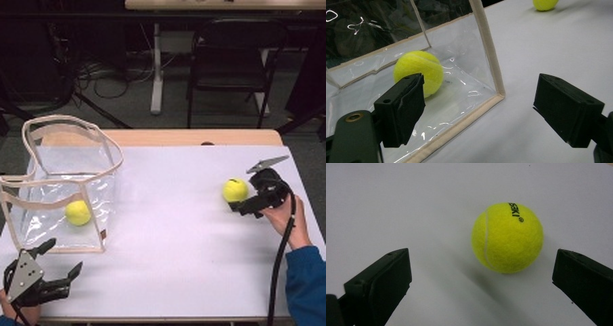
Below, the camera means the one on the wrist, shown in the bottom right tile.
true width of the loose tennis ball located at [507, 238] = 2.4 inches
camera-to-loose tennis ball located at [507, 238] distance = 4.3 inches
